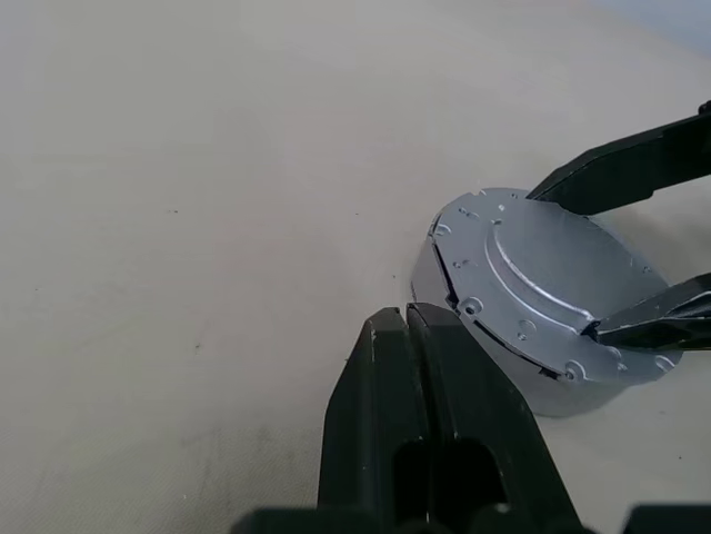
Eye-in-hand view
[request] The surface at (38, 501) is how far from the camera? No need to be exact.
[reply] The surface at (38, 501) has a depth from the camera of 10 cm.
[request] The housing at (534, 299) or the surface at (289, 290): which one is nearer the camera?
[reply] Weighing the housing at (534, 299) against the surface at (289, 290) for camera distance, the nearer is the housing at (534, 299).
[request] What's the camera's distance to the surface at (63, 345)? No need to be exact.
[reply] The distance between the lens and the surface at (63, 345) is 13 cm.
